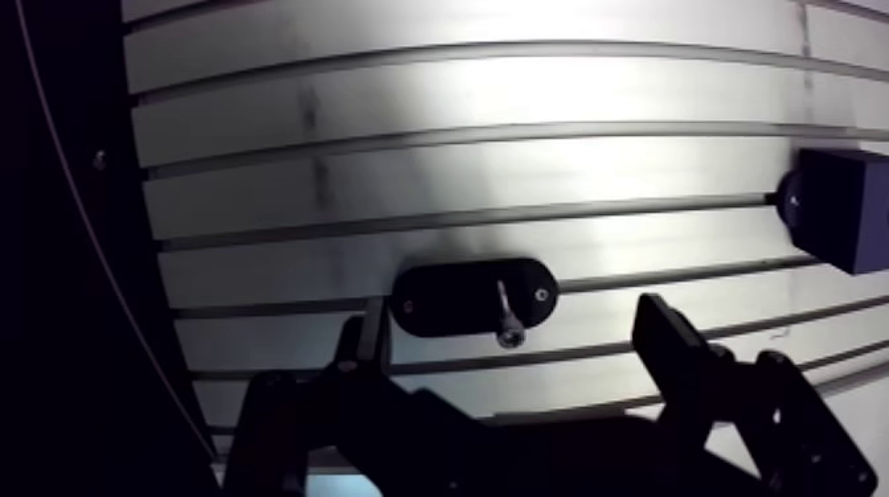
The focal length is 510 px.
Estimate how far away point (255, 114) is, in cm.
28.5
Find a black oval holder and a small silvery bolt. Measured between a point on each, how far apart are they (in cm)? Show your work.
Black oval holder: pixel (470, 296), depth ≈ 30.2 cm
Small silvery bolt: pixel (508, 317), depth ≈ 27.6 cm
Difference in the image plane ≈ 2.1 cm
Depth difference = 30.2 − 27.6 = 2.6 cm
Total distance = √(difference in the image plane² + depth difference²) = √(2.1² + 2.6²) = 3.3 cm
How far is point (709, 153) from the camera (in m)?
0.292
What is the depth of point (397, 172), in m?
0.297
